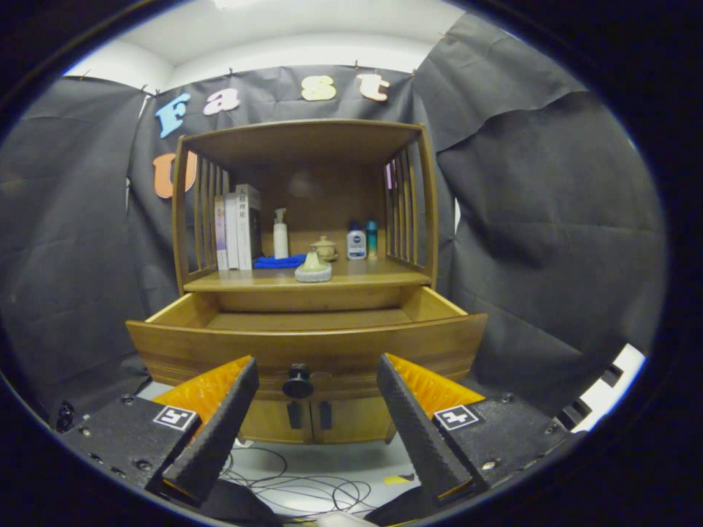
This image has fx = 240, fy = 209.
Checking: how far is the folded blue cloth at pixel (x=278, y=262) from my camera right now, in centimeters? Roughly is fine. The camera is 63 cm from the folded blue cloth at pixel (x=278, y=262).
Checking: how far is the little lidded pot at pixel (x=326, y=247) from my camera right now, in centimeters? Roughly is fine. The camera is 70 cm from the little lidded pot at pixel (x=326, y=247).
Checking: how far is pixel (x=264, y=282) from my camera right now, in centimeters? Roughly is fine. The camera is 47 cm from pixel (x=264, y=282).
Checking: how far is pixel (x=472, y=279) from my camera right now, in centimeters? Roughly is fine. The camera is 95 cm from pixel (x=472, y=279).
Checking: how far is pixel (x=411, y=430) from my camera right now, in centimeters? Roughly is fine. The camera is 7 cm from pixel (x=411, y=430).
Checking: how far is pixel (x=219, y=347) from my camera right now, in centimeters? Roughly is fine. The camera is 21 cm from pixel (x=219, y=347).
